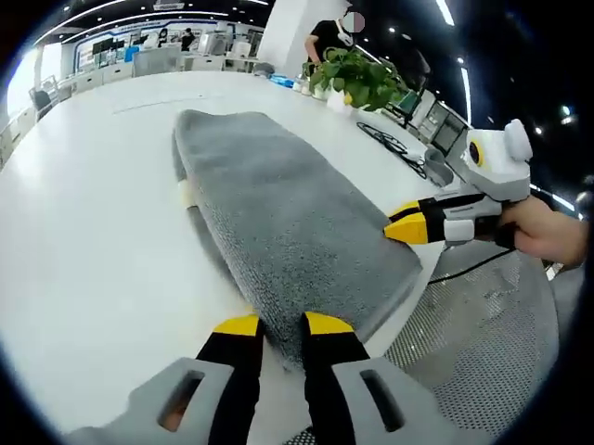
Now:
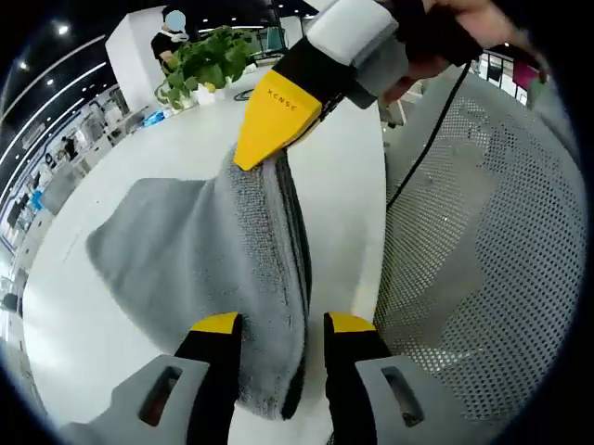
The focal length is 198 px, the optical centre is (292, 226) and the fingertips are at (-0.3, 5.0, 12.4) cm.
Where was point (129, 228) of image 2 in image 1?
[241, 137]
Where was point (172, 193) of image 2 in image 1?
[300, 149]
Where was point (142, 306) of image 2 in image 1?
[217, 204]
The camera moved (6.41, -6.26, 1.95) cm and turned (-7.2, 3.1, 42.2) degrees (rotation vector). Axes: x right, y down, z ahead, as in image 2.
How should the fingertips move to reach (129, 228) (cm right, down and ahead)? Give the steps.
In image 1: (241, 137)
Lens distortion: too large to triangulate
Depth ~ 20.0 cm
Right of the camera ~ -22.0 cm
Down from the camera ~ 0.3 cm
From the fingertips = (right, down, depth) - fingertips = (-22.0, 0.3, 20.0) - (-0.3, 5.0, 12.4) = (-21.7, -4.7, 7.6) cm
Between the fingers? no
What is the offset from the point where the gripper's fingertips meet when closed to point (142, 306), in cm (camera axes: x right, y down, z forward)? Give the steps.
In image 1: (217, 204)
Lens distortion: too large to triangulate
Depth ~ 13.6 cm
Right of the camera ~ -14.2 cm
Down from the camera ~ 7.6 cm
From the fingertips = (right, down, depth) - fingertips = (-14.2, 7.6, 13.6) - (-0.3, 5.0, 12.4) = (-13.9, 2.6, 1.2) cm
Between the fingers? no
